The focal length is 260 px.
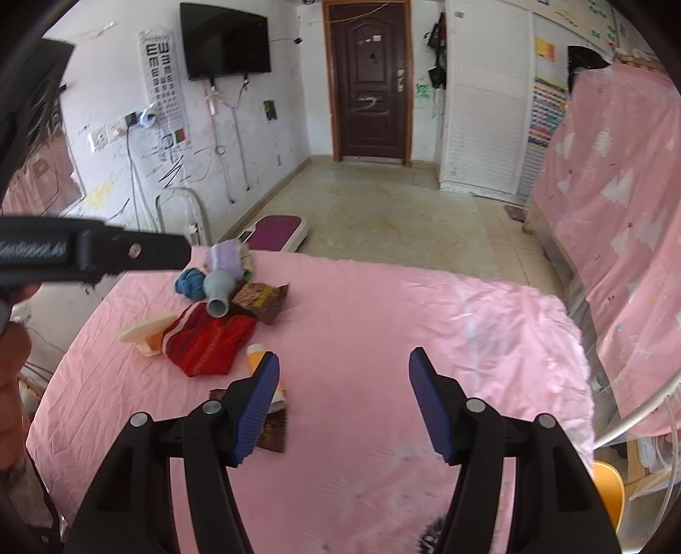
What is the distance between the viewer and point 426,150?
2.487m

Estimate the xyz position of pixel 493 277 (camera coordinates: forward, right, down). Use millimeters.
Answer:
(1346, 890, -79)

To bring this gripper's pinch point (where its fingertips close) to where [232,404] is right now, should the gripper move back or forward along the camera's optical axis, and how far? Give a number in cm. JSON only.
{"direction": "back", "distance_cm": 5.4}

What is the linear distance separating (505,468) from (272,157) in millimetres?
2400

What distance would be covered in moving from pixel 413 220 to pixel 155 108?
1777 mm

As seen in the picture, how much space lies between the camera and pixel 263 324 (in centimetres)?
22.6

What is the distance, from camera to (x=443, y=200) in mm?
2025

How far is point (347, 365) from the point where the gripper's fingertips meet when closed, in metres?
0.066

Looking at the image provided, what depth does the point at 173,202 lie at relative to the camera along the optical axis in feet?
3.659

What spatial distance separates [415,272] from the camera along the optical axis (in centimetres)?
25.9

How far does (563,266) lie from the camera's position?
1.148m

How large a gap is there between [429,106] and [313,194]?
5.159 ft

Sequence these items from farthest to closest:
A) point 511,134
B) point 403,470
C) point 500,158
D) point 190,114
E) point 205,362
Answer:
point 500,158, point 511,134, point 190,114, point 205,362, point 403,470

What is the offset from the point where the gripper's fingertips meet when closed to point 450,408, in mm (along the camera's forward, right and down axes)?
(-58, 33, 1)

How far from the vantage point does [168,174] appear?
102.8 centimetres

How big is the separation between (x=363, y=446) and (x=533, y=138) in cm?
263.3

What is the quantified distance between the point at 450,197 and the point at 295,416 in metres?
2.332

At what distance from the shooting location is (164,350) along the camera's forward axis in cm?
18.9

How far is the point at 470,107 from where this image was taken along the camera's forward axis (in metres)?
1.585

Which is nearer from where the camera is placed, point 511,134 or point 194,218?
point 194,218

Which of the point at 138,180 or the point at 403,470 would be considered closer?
the point at 403,470

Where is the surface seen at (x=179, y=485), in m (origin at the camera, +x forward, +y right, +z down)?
(0.119, -0.115, 0.138)

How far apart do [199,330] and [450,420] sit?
0.207 meters

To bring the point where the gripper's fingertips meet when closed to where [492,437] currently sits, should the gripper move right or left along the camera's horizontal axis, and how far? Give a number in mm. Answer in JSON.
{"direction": "right", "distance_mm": 41}

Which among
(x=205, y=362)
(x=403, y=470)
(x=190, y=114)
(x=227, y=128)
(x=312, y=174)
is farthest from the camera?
(x=312, y=174)

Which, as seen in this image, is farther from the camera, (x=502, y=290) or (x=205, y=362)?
(x=502, y=290)

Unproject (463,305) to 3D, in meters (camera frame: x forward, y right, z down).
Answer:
(0.223, 0.113, 0.013)
